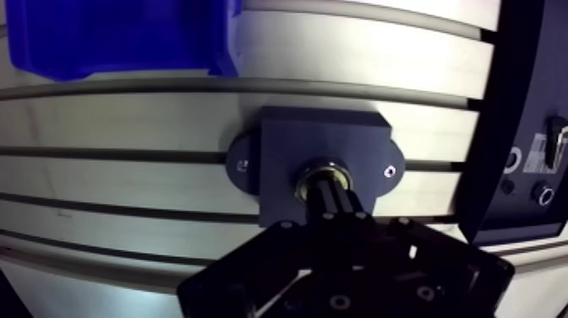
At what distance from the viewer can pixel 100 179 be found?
0.730 feet

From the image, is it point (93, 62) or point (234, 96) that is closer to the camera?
point (93, 62)

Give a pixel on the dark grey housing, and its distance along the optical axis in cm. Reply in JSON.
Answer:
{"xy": [279, 144], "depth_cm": 18.1}

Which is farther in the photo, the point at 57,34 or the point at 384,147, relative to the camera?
the point at 384,147

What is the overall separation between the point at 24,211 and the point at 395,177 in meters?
0.321

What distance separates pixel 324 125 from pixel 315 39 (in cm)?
5.1

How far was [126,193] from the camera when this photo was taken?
0.747 feet

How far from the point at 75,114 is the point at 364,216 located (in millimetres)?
197

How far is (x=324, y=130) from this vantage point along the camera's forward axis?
17.7 cm

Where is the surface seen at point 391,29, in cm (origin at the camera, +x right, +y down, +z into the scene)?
(7.1, -7.9, 17.2)

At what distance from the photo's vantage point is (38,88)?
0.630 feet

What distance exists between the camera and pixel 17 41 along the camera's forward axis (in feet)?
0.337

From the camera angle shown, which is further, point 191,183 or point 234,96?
point 191,183

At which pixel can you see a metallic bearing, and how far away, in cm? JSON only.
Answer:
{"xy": [325, 175], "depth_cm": 18.1}

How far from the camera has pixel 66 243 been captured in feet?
0.865

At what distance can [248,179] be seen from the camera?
205 mm

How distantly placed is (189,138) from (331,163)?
0.302ft

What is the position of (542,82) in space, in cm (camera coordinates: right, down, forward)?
(20.3, -6.0, 17.5)

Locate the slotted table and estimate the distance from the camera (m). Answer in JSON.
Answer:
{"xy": [127, 118], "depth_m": 0.199}

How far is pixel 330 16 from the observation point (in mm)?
170
